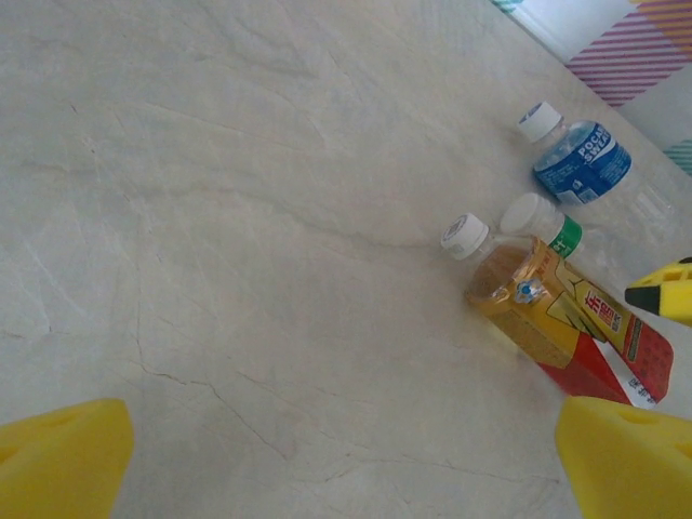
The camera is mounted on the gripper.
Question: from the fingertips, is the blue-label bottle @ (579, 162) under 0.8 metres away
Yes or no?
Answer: yes

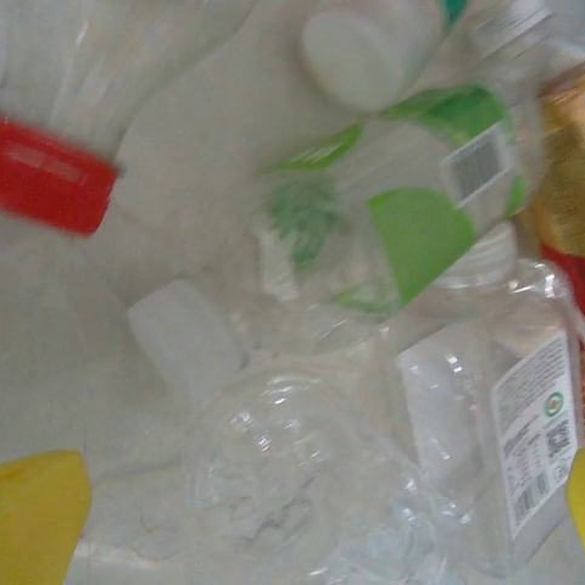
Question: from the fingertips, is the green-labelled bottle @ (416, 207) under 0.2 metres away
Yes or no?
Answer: yes

